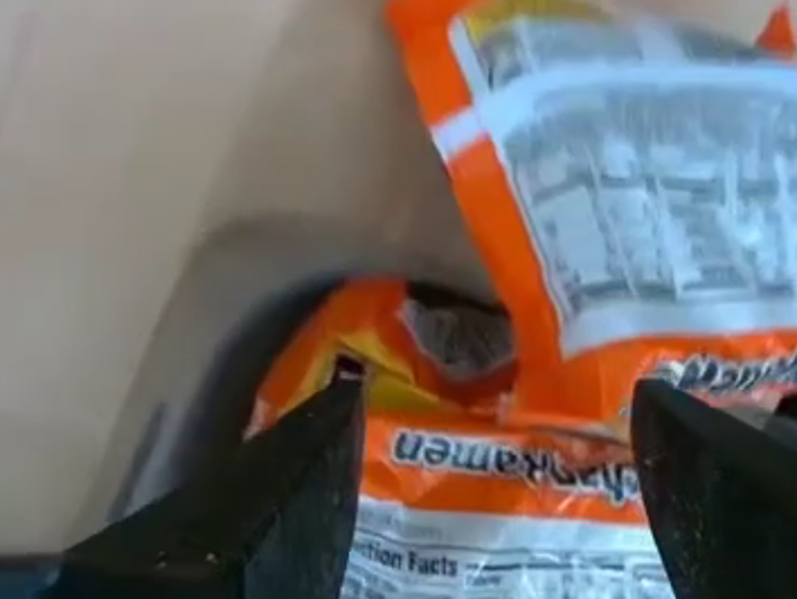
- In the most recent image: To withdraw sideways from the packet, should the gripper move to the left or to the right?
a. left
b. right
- a. left
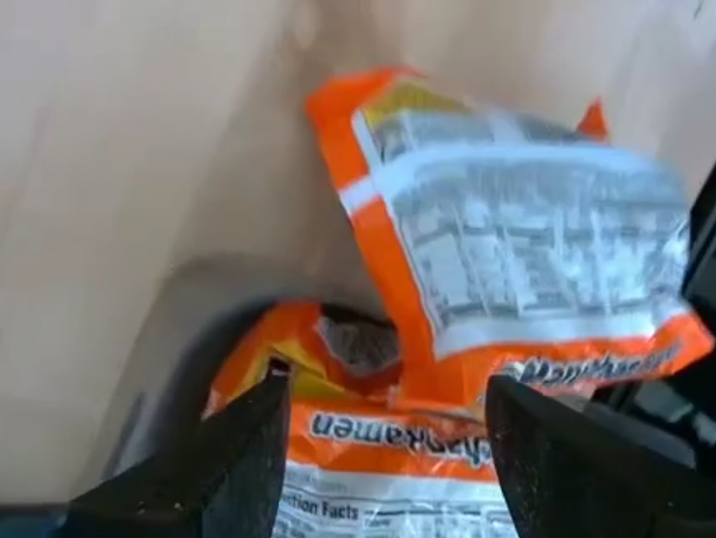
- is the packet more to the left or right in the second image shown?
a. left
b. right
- b. right
